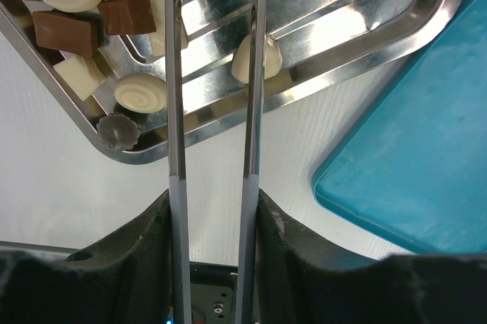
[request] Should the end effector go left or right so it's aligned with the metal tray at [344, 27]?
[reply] right
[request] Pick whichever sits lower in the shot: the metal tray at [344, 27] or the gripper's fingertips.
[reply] the gripper's fingertips
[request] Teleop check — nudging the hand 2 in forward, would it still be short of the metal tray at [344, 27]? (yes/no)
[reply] yes
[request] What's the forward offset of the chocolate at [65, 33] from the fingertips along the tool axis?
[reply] 0.096 m
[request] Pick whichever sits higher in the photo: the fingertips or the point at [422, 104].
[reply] the point at [422, 104]
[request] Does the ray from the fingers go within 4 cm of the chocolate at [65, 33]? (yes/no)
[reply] no
